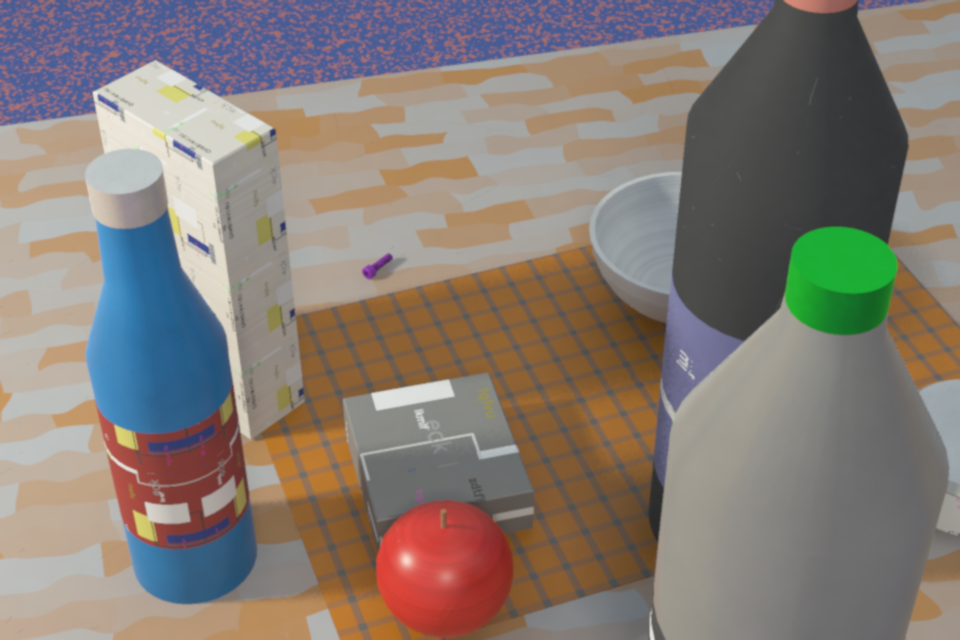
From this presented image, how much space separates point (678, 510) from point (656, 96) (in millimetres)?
608

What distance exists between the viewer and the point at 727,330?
0.667 meters

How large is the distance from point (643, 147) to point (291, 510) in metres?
0.369

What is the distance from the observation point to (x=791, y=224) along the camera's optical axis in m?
0.621

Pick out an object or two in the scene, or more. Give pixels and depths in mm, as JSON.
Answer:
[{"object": "box", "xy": [437, 452], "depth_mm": 794}]

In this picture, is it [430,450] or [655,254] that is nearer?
[430,450]

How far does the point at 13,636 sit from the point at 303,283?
0.277 meters

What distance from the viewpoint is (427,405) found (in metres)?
0.818

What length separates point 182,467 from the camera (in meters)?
0.700

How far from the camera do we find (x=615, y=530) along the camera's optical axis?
2.600 ft

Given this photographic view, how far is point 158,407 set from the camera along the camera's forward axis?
2.211 feet

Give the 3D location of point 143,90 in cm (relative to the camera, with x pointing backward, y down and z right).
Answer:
(-76.6, -10.9, -16.0)

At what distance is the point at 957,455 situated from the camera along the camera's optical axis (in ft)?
2.564

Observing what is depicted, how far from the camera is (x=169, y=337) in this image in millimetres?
662

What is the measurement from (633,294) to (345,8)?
1892 mm

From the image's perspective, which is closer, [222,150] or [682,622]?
[682,622]

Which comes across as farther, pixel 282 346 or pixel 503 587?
pixel 282 346

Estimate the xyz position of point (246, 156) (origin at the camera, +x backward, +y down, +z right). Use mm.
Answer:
(-736, -75, -107)
